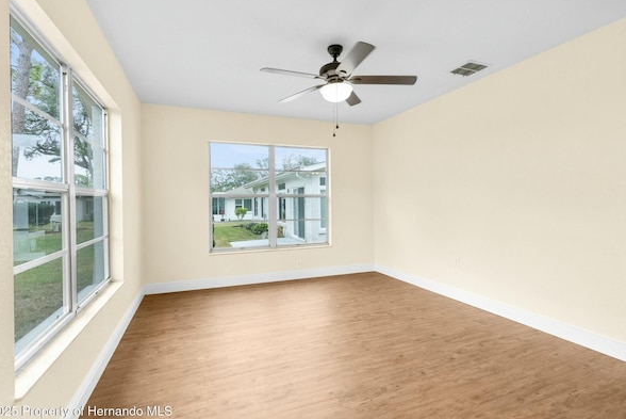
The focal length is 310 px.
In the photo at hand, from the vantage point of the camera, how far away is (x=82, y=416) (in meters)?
2.03

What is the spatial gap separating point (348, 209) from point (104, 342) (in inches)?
167

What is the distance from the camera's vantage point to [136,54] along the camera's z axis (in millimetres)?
3100

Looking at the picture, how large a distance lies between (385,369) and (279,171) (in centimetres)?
379

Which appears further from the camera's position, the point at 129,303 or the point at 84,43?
the point at 129,303

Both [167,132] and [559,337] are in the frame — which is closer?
[559,337]

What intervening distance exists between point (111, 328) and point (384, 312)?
2890 millimetres

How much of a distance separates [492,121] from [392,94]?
4.37 feet

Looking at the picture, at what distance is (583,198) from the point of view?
9.33ft

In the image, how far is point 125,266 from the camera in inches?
134

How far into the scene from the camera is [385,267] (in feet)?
18.8

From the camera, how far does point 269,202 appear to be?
5.45 metres

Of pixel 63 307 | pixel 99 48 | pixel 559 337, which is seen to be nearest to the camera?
pixel 63 307

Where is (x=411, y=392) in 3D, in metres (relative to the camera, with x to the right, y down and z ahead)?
(0.71, 1.31, 2.20)

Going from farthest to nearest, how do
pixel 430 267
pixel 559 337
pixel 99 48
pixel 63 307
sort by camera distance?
pixel 430 267, pixel 559 337, pixel 99 48, pixel 63 307

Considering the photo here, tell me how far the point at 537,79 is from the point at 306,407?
3.77m

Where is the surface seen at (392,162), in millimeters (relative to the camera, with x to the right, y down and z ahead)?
(1442, -853, 5509)

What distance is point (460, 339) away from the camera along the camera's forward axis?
9.99ft

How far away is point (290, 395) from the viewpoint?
221cm

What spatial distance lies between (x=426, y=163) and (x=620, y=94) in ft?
7.78

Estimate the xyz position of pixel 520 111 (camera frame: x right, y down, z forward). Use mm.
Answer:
(2321, -1099, 3359)

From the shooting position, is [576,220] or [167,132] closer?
[576,220]

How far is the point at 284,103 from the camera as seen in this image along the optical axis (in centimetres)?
459
